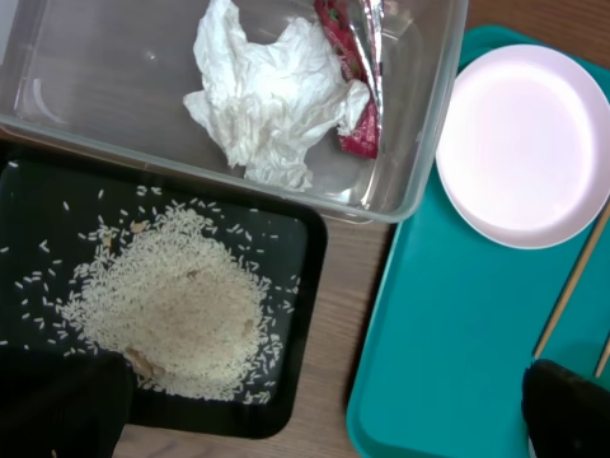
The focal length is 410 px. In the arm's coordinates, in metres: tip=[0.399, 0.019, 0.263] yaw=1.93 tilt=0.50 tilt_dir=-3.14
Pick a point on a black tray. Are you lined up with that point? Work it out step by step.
Black tray: pixel (1, 211)
Going straight down, the gripper lands at: (269, 271)
Gap right in the image ≈ -0.210 m
Gap up in the image ≈ 0.048 m
Image right, in the arm's axes = (cos(yaw), sin(yaw)) = (cos(1.93), sin(1.93)) = (-0.352, 0.936)
Image up, in the arm's axes = (-sin(yaw), cos(yaw)) = (-0.936, -0.352)
Move = gap right × image right + gap up × image up = -0.210 × (-0.352, 0.936) + 0.048 × (-0.936, -0.352) = (0.029, -0.213) m
Goal = tip + move = (0.399, 0.019) + (0.029, -0.213) = (0.428, -0.194) m
Length of the move = √(0.029² + (-0.213)²) = 0.215 m
Lined up (within 0.02 m)? 0.215 ≥ 0.02, so no
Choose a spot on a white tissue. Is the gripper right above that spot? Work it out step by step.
White tissue: pixel (275, 97)
Going straight down, the gripper lands at: (269, 271)
Gap right in the image ≈ 0.001 m
Gap up in the image ≈ 0.141 m
Image right, in the arm's axes = (cos(yaw), sin(yaw)) = (cos(1.93), sin(1.93)) = (-0.352, 0.936)
Image up, in the arm's axes = (-sin(yaw), cos(yaw)) = (-0.936, -0.352)
Move = gap right × image right + gap up × image up = 0.001 × (-0.352, 0.936) + 0.141 × (-0.936, -0.352) = (-0.132, -0.049) m
Goal = tip + move = (0.399, 0.019) + (-0.132, -0.049) = (0.267, -0.030) m
Length of the move = √((-0.132)² + (-0.049)²) = 0.141 m
Lined up (within 0.02 m)? 0.141 ≥ 0.02, so no
